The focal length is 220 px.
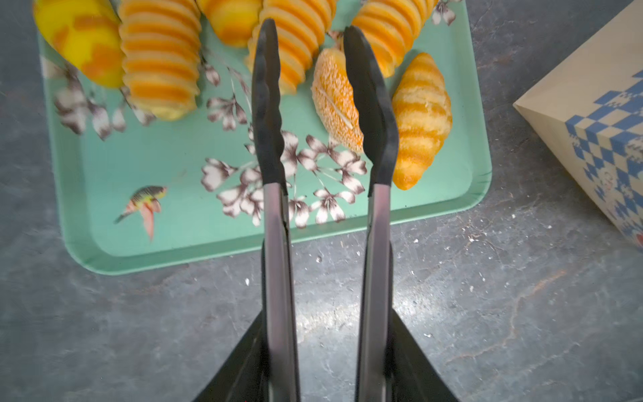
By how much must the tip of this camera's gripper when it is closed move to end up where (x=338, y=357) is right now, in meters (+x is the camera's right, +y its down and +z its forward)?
(0.014, 0.120, 0.157)

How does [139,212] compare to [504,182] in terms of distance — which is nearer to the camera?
[139,212]

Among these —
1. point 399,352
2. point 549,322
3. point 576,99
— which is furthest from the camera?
point 549,322

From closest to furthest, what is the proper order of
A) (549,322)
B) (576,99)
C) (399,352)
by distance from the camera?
(399,352), (576,99), (549,322)

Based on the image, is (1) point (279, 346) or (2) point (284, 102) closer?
(1) point (279, 346)

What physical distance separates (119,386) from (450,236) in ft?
1.269

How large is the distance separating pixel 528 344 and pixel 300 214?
1.051ft

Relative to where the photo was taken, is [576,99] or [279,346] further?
[576,99]

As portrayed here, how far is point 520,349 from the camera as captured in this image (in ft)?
0.907

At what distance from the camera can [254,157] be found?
0.804 ft

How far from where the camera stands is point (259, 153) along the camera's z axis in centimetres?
8.3

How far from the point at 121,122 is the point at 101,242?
0.379 ft

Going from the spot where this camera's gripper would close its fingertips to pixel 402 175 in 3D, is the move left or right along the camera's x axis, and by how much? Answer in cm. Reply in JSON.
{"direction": "right", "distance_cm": 8.0}

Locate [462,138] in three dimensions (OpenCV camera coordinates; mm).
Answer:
(168, -64, 276)

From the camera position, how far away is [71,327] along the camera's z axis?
0.224 meters

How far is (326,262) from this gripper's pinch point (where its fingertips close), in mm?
162

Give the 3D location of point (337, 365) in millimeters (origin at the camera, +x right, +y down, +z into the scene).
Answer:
(13, 179, 251)

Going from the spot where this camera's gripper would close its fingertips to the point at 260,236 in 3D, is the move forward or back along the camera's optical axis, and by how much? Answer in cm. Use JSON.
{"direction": "forward", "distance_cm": 14.7}

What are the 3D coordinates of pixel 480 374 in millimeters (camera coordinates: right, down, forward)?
(185, 202, 269)

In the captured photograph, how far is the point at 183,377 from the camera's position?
233 millimetres

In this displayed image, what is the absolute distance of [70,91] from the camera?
0.740 feet

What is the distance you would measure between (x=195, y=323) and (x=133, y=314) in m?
0.061

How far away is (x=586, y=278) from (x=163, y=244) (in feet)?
1.689

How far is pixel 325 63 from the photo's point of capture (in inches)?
8.17

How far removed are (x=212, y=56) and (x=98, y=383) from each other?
0.334 meters

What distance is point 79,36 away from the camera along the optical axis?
0.649 ft

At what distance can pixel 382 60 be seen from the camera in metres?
0.229
